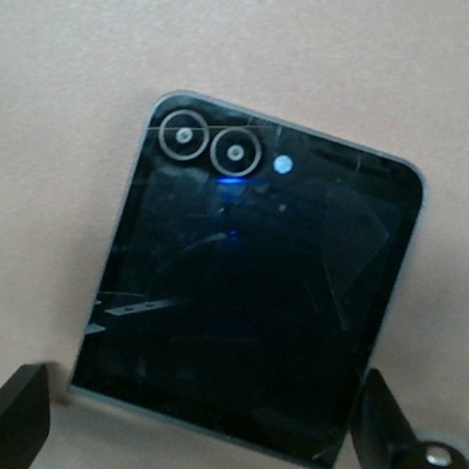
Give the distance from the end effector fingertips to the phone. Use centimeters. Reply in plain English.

Right now, the phone is 5.0 cm from the gripper tips.

